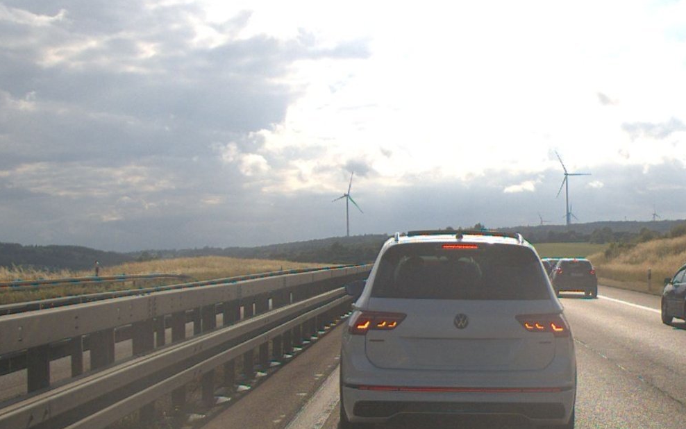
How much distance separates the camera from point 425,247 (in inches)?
318

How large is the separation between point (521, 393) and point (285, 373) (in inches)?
288

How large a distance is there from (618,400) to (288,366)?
564cm

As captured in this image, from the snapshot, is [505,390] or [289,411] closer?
[505,390]

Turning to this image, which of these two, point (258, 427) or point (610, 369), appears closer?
point (258, 427)

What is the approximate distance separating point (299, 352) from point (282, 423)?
8.56 m

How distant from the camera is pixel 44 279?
47810 mm

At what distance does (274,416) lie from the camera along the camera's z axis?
34.7 ft

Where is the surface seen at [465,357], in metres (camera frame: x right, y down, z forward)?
(0.87, 0.97, 7.90)

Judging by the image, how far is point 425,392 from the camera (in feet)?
25.5

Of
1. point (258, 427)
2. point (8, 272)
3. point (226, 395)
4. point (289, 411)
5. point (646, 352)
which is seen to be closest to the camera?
point (258, 427)

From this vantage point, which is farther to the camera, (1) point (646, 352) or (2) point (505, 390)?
(1) point (646, 352)

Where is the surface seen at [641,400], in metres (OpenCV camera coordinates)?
(3.13, 1.86, 11.49)

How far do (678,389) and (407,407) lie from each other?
538cm

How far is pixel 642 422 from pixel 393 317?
128 inches

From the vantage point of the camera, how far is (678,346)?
734 inches

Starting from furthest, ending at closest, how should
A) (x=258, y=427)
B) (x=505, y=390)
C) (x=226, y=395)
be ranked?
1. (x=226, y=395)
2. (x=258, y=427)
3. (x=505, y=390)

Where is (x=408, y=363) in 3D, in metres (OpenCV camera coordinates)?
(0.46, 1.00, 7.89)

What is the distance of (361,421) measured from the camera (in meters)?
7.97

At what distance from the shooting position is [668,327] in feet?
76.7

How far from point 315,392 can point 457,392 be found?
4.76 metres

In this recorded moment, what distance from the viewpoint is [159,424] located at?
9.67m

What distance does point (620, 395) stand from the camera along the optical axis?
11953 millimetres
